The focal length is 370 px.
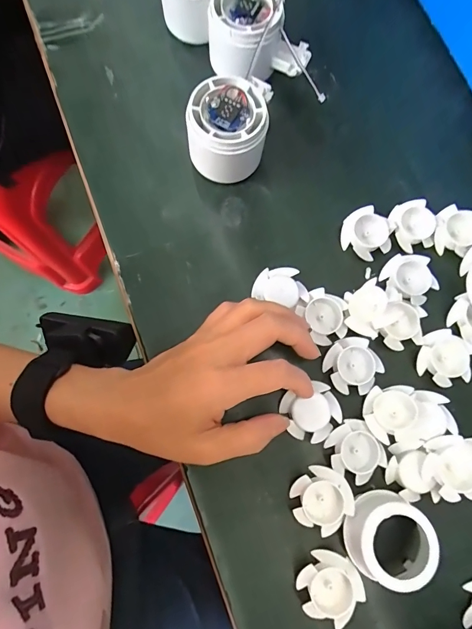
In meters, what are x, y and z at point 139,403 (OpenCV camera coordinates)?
(-0.059, 0.055, 0.224)

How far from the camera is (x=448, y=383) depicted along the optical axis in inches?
10.85

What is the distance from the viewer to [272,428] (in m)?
0.237

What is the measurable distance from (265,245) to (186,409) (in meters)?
0.144

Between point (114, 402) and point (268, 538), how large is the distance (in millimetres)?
141

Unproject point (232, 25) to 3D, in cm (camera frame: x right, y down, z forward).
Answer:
(-0.3, -22.1, 28.1)

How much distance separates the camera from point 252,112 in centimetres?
26.2

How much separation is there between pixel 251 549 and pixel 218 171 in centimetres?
27.2

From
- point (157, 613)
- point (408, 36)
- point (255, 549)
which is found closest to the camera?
point (255, 549)

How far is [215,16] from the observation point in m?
0.283

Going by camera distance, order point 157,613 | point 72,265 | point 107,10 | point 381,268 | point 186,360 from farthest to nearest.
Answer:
point 72,265
point 157,613
point 107,10
point 381,268
point 186,360

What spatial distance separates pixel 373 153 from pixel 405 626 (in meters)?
0.353

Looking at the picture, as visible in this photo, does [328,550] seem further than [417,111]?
No

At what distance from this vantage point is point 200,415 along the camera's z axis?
216 millimetres

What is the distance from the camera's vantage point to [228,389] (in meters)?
0.216

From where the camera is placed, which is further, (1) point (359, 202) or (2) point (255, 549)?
(1) point (359, 202)

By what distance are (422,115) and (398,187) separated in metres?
0.083

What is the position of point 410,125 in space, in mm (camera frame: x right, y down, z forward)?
(154, -167, 324)

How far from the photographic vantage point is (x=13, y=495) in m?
0.216

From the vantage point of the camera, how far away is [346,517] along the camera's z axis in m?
0.248

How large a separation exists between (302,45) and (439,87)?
0.446 feet

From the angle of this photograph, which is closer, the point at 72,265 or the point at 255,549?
the point at 255,549

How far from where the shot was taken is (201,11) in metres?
0.297
